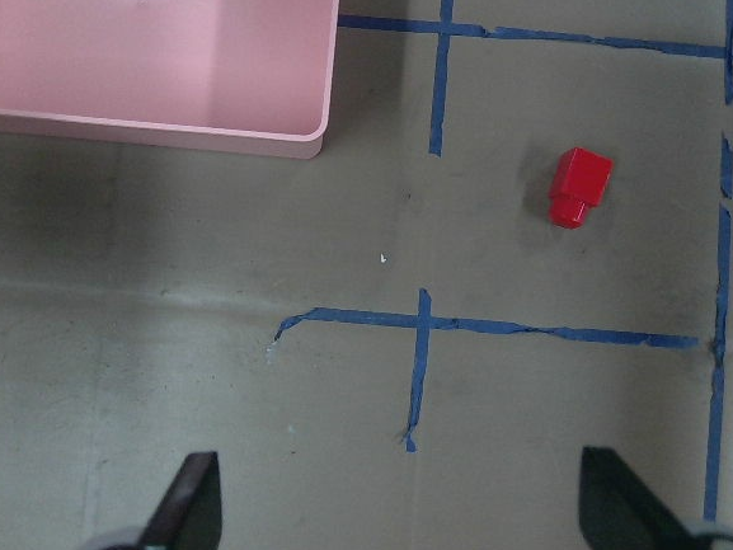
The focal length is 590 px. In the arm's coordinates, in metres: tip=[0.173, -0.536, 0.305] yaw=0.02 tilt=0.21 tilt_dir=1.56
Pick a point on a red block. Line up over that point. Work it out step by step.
Red block: at (579, 186)
Where the gripper would land: (369, 367)
Error right in the picture ≈ 0.162 m
Error up in the picture ≈ 0.135 m
Picture right, in the arm's axes = (cos(yaw), sin(yaw)) = (cos(0.02), sin(0.02)) = (1.000, 0.020)
Picture up, in the arm's axes = (-sin(yaw), cos(yaw)) = (-0.020, 1.000)
Move = error right · picture right + error up · picture up = 0.162 · (1.000, 0.020) + 0.135 · (-0.020, 1.000) = (0.159, 0.138) m
Goal = tip + move = (0.173, -0.536) + (0.159, 0.138) = (0.332, -0.398) m
Length of the move = √(0.159² + 0.138²) = 0.211 m
Lined up already (within 0.02 m)? 0.211 ≥ 0.02, so no
